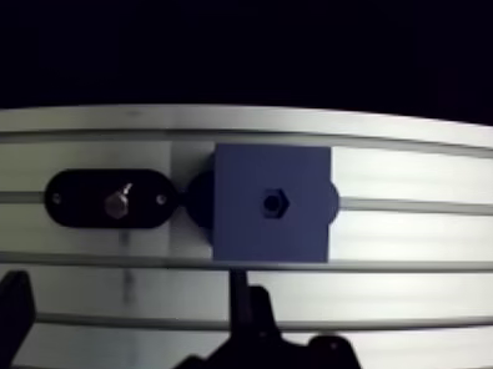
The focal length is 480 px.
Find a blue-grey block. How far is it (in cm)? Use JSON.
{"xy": [275, 207], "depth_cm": 30.7}
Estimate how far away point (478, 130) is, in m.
0.361
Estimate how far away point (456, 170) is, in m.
0.365
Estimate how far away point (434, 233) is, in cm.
37.0
